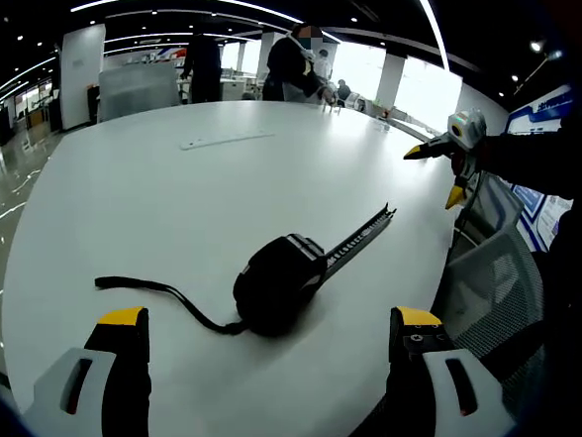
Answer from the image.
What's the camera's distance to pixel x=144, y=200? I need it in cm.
It's roughly 28.6 cm from the lens.
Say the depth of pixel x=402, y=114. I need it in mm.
Somewhere near 4270 mm.
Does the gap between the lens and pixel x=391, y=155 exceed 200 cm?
No.
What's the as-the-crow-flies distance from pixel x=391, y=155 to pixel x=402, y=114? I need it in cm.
I'd say 481.2 cm.
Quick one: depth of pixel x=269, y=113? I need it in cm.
It's about 91.7 cm away.
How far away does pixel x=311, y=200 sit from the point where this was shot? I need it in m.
It's about 0.382 m away.
